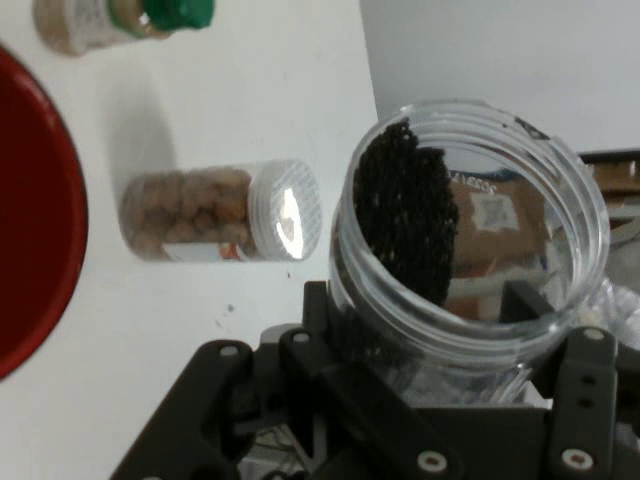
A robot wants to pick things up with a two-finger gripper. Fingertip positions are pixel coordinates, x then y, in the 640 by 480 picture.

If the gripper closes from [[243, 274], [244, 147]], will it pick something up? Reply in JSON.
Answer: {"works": true}

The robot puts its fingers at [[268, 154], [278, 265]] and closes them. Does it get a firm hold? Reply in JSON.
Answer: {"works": true}

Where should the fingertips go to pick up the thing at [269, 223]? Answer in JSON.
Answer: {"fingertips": [[254, 145], [261, 279]]}

